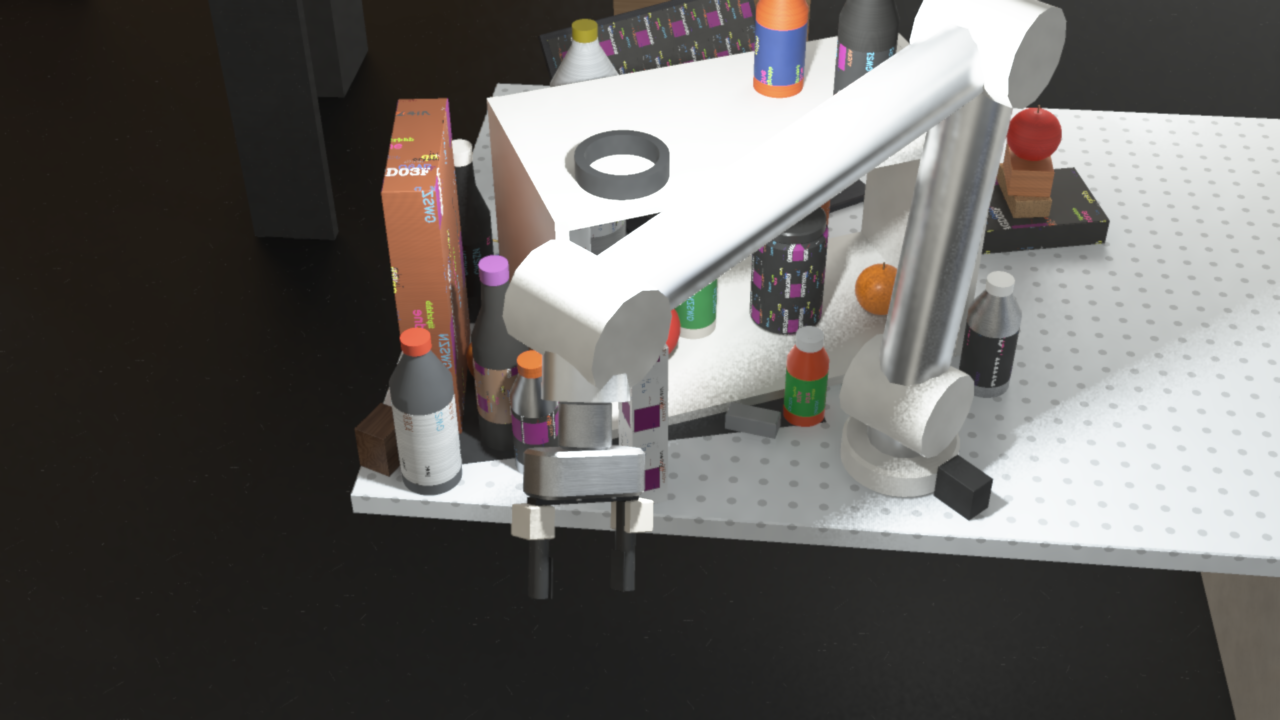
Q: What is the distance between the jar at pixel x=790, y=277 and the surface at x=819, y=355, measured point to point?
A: approx. 13 cm
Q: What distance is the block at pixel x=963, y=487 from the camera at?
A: approx. 159 cm
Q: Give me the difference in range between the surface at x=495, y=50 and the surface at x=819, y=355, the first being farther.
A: approx. 242 cm
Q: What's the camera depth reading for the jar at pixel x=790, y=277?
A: approx. 177 cm
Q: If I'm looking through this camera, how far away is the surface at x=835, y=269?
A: approx. 194 cm
